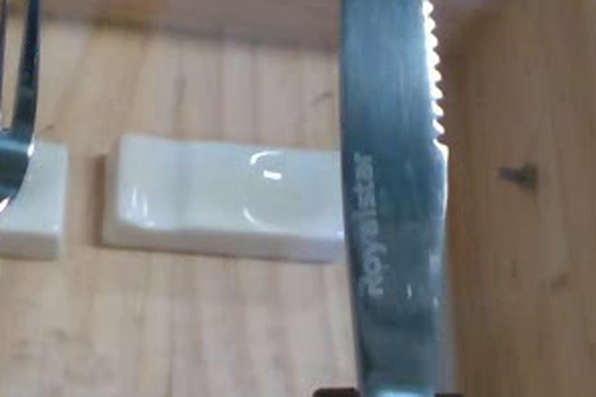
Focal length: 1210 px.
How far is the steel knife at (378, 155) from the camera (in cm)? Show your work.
True size ≈ 1.5 cm
Edges: (341, 156), (445, 155)
Size in pixels = √((445 − 341)² + (156 − 155)²) = 104 px
Distance = focal length × true size ÷ size in pixels = 1210 × 1.5 ÷ 104 = 17.5 cm
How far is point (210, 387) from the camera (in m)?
0.37
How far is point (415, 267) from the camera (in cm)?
17.6
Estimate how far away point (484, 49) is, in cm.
40.3
